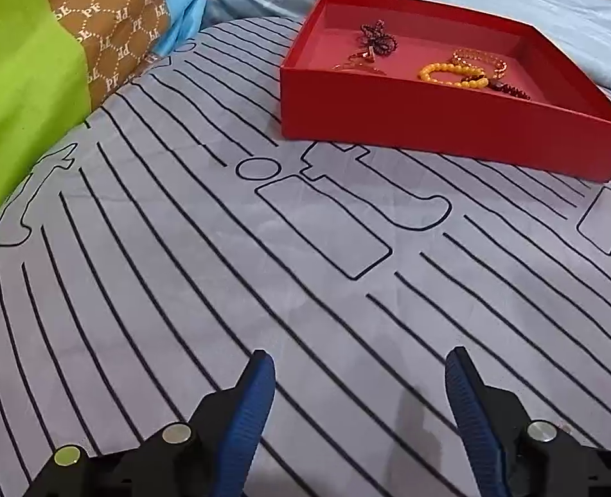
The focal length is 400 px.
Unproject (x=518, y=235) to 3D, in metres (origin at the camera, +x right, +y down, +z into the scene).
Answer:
(0.114, -0.007, 0.191)

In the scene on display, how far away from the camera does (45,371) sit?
0.140 m

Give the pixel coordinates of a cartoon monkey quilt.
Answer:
(4, 28)

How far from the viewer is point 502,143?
22.1 cm

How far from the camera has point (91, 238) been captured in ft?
0.615

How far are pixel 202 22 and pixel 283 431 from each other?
494mm

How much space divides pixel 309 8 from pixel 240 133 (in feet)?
0.900

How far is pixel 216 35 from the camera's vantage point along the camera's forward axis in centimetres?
38.3

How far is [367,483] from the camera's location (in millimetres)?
118

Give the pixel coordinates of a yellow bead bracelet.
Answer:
(444, 73)

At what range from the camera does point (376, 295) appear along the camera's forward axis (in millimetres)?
169

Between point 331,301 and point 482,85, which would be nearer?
point 331,301

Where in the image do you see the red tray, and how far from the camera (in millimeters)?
(454, 125), 217 millimeters

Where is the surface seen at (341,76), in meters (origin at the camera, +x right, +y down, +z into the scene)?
(0.018, -0.095, 0.204)

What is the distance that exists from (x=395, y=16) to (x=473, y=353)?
0.371 m

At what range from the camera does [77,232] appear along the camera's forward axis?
190 mm

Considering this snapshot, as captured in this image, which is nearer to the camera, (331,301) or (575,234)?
(331,301)

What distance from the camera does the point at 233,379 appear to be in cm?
14.5

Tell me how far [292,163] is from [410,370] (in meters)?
0.137

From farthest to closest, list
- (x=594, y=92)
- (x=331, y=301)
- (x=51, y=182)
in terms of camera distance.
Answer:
(x=594, y=92), (x=51, y=182), (x=331, y=301)
